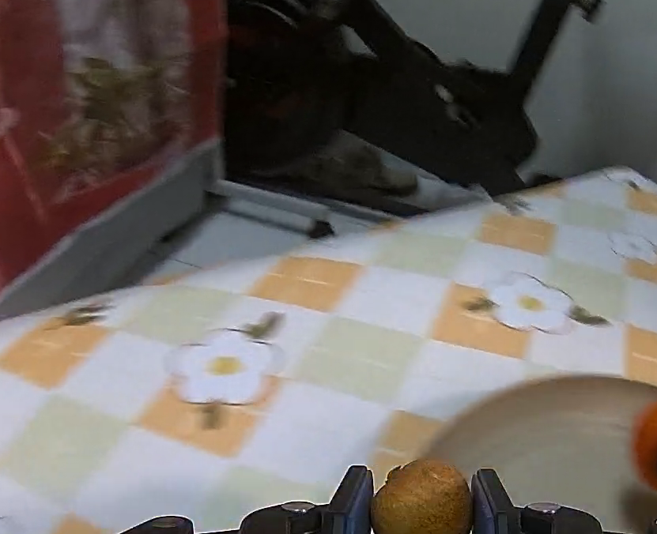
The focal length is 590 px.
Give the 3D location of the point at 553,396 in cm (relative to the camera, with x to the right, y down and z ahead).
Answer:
(9.9, 5.6, 24.4)

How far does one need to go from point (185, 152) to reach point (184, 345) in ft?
2.989

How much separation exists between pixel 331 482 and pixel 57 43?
802 mm

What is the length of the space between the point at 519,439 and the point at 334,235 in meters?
1.057

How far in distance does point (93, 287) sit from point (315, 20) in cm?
64.4

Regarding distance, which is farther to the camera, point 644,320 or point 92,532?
point 644,320

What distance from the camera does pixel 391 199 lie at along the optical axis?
4.419 ft

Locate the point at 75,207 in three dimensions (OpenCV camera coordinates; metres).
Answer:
(-0.421, -0.107, 0.918)

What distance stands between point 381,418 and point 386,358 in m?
0.041

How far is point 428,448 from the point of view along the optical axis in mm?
218

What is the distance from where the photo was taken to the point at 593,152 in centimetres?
127.9

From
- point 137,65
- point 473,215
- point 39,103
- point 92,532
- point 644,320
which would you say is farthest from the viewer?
point 137,65

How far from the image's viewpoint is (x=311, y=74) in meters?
1.186

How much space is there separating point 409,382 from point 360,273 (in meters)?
0.095

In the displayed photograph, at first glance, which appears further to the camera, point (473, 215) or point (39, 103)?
point (39, 103)

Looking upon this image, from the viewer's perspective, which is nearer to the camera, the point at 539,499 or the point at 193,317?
the point at 539,499

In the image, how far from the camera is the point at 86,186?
92.8 centimetres

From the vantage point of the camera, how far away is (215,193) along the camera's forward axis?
1298 millimetres

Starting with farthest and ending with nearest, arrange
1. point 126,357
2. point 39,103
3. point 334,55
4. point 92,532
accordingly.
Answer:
point 334,55, point 39,103, point 126,357, point 92,532

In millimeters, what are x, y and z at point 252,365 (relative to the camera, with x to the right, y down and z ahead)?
(-39, 49, 296)

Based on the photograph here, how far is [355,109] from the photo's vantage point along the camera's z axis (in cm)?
122.9

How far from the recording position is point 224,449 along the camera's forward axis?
0.252 metres

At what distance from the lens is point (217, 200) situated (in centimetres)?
132.5
